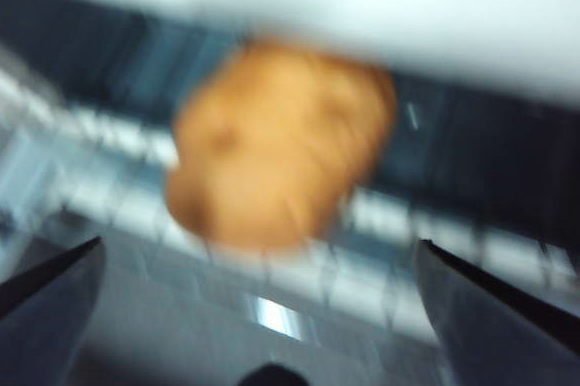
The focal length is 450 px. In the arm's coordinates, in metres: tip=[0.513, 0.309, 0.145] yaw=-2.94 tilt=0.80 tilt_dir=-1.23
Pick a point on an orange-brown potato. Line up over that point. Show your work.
Orange-brown potato: pixel (277, 136)
Going straight down, the gripper lands at: (267, 249)
Error right in the image ≈ 0.005 m
Error up in the image ≈ 0.026 m
Image right, in the arm's axes = (cos(yaw), sin(yaw)) = (cos(-2.94), sin(-2.94)) = (-0.980, -0.200)
Image up, in the arm's axes = (-sin(yaw), cos(yaw)) = (0.200, -0.980)
Move = error right × image right + error up × image up = 0.005 × (-0.980, -0.200) + 0.026 × (0.200, -0.980) = (0.000, -0.026) m
New position = tip + move = (0.513, 0.309) + (0.000, -0.026) = (0.513, 0.283) m
Length of the move = √(0.000² + (-0.026)²) = 0.026 m
Lined up to begin with (within 0.02 m)? 0.026 ≥ 0.02, so no
